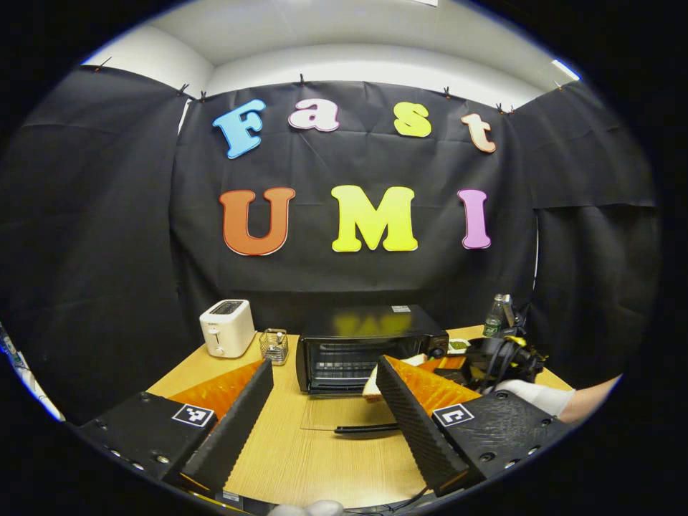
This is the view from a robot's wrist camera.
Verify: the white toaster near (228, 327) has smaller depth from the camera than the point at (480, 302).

yep

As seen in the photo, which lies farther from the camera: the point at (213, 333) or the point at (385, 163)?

the point at (385, 163)

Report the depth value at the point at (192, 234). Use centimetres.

77.2 centimeters

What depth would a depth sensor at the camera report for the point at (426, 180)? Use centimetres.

83.9 centimeters

